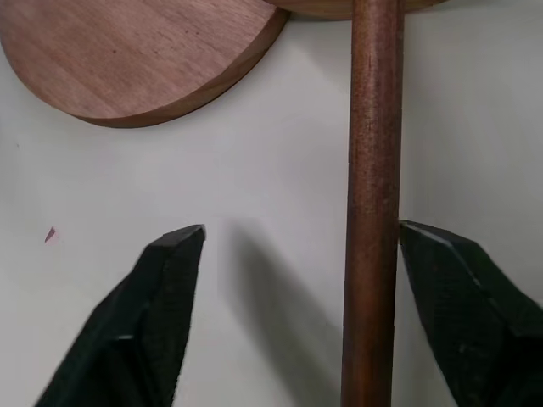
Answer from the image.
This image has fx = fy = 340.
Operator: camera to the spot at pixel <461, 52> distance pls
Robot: 11.1 centimeters or so.
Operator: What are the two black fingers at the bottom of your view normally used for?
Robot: They are used for gripping and holding objects.
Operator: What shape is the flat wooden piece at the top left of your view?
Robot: A round disc
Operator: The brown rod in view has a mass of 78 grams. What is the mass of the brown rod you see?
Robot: The brown rod has a mass of 78 grams.
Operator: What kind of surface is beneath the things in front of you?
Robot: There is a plain, whitish surface beneath them.
